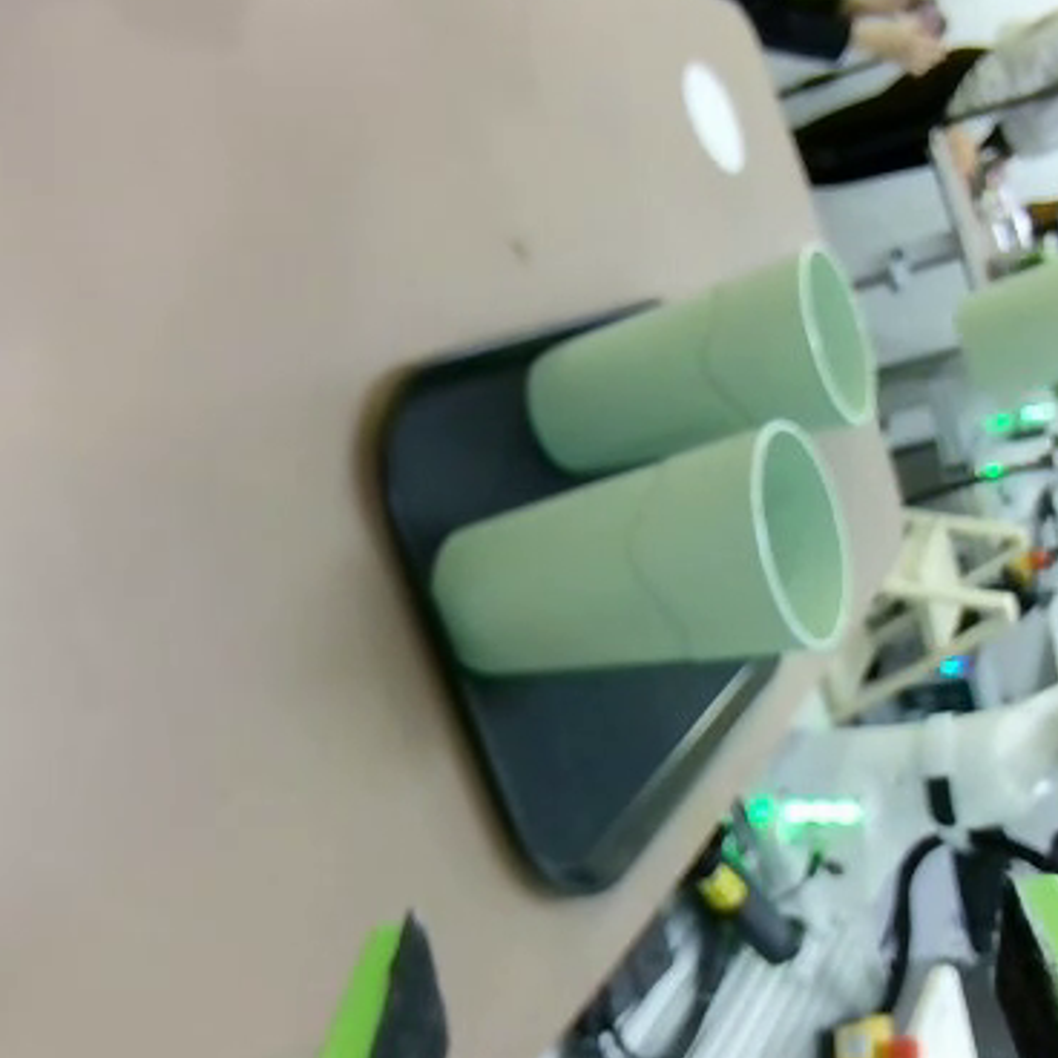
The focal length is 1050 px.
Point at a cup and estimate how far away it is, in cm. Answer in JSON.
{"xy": [728, 357], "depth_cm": 46.4}
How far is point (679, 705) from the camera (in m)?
0.606
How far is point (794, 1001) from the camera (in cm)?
99.9
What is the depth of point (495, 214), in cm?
53.8
